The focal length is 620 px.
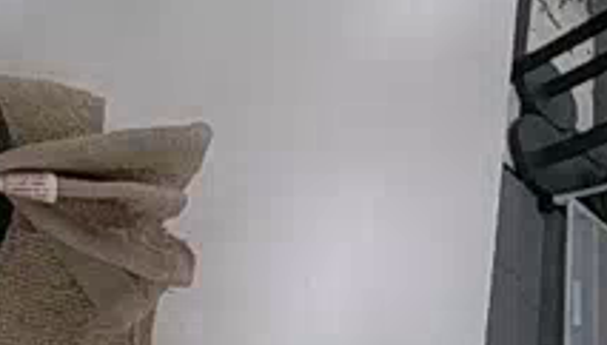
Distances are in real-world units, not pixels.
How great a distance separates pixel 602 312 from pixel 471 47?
1662 mm

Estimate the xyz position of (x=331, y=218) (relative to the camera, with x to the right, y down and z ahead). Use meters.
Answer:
(0.015, 0.026, 0.359)

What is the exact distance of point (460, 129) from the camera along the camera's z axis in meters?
0.462

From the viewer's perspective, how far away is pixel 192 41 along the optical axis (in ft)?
1.117

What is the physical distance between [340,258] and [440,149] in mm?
129

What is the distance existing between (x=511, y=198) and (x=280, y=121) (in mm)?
1753

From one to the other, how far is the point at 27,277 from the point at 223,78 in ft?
0.530

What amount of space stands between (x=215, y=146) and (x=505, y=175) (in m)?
1.821

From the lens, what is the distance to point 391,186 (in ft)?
1.303

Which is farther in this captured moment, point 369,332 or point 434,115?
point 434,115

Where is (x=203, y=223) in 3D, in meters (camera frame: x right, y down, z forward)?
(-0.051, 0.026, 0.307)

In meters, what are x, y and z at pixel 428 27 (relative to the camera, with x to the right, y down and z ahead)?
(0.093, -0.110, 0.484)

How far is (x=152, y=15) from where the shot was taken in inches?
12.93

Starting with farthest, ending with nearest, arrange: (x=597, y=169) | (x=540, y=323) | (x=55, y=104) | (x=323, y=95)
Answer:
(x=597, y=169), (x=540, y=323), (x=323, y=95), (x=55, y=104)

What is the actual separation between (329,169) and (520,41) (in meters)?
2.207

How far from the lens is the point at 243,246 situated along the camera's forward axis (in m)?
0.317

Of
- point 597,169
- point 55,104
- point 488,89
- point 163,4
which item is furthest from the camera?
point 597,169

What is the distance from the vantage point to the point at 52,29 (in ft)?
0.946

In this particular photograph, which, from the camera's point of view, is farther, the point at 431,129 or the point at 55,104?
the point at 431,129

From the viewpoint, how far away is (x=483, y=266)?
42.1cm

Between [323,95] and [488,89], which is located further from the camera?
[488,89]

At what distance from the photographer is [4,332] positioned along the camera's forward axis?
219 mm

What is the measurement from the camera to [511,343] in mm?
1732
